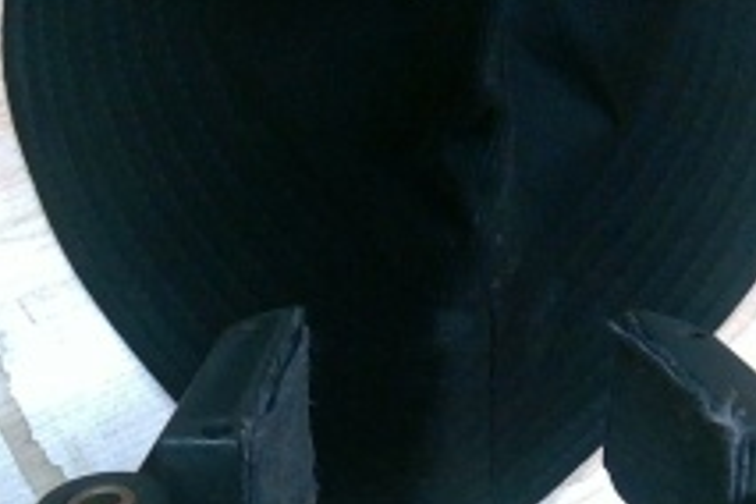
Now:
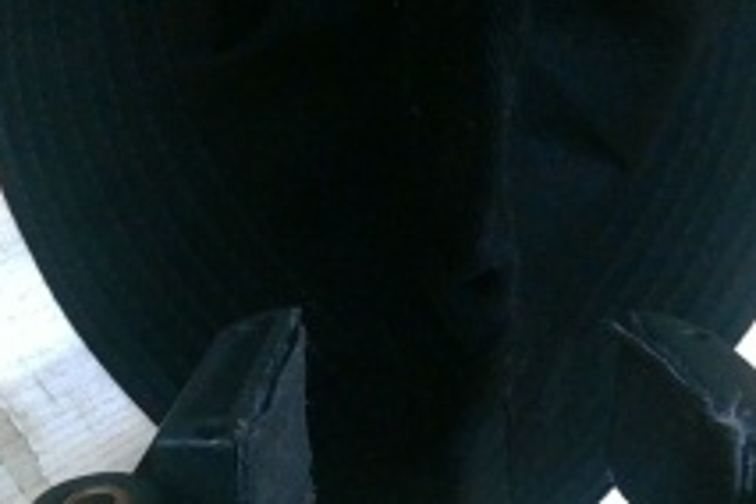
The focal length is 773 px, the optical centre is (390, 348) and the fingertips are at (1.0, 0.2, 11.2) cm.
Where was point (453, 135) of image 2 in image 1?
[458, 43]
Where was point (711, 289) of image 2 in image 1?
[695, 270]
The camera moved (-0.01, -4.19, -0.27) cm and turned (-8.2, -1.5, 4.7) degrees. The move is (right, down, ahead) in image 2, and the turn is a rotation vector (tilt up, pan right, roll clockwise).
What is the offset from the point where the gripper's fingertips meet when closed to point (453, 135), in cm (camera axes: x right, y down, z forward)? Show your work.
In image 1: (458, 43)
Lens distortion: small
With the camera's turn undone = (458, 43) rotated by (8.2, 1.5, -4.7) degrees = (452, -100)
Parallax in y = -100 - 135 = -235 px
Pixels from centre = -100 - 348 = -448 px
Depth = (focal length · move down - pixels from centre · move ahead) / parallax = (773 · (-4.19) - (-448) · (-0.27)) / (-235) = (-3238.87 - 120.96) / (-235) = -3359.83 / (-235) = 14.3 cm
Right of the camera = (x - centre x) · depth / focal length = (453 - 390) · 14.3 / 773 = 1.2 cm
Down from the camera = (y - centre y) · depth / focal length = (135 - 348) · 14.3 / 773 = -3.9 cm
From the fingertips = (right, down, depth) - fingertips = (1.2, -3.9, 14.3) - (1.0, 0.2, 11.2) = (0.2, -4.1, 3.1) cm
Between the fingers? no
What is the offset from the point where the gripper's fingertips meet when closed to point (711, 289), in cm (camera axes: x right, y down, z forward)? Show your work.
In image 1: (695, 270)
Lens distortion: small
With the camera's turn undone = (695, 270) rotated by (8.2, 1.5, -4.7) degrees = (715, 128)
Parallax in y = 128 - 289 = -161 px
Pixels from centre = 128 - 348 = -220 px
Depth = (focal length · move down - pixels from centre · move ahead) / parallax = (773 · (-4.19) - (-220) · (-0.27)) / (-161) = (-3238.87 - 59.4) / (-161) = -3298.27 / (-161) = 20.5 cm
Right of the camera = (x - centre x) · depth / focal length = (711 - 390) · 20.5 / 773 = 8.5 cm
Down from the camera = (y - centre y) · depth / focal length = (289 - 348) · 20.5 / 773 = -1.6 cm
From the fingertips = (right, down, depth) - fingertips = (8.5, -1.6, 20.5) - (1.0, 0.2, 11.2) = (7.5, -1.8, 9.3) cm
Between the fingers? no
